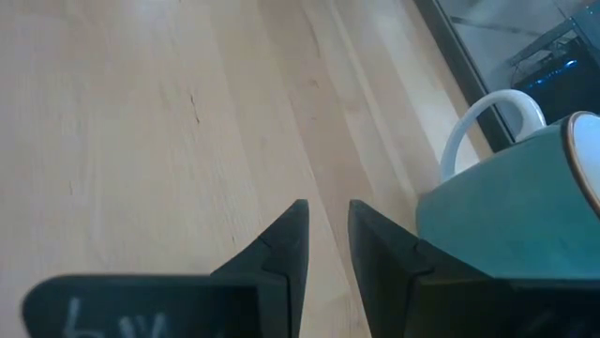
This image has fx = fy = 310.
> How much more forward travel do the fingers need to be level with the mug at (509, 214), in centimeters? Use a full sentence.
Along the gripper's pointing direction, the mug at (509, 214) lies ahead of the fingertips by 6.4cm.
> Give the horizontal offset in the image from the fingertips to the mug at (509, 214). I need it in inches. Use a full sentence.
Compared with the fingertips, the mug at (509, 214) sits off to the side by 4.6in right.
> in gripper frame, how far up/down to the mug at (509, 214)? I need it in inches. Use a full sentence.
In the gripper's own frame, the vertical correction needed to align with the mug at (509, 214) is 1.3in down.
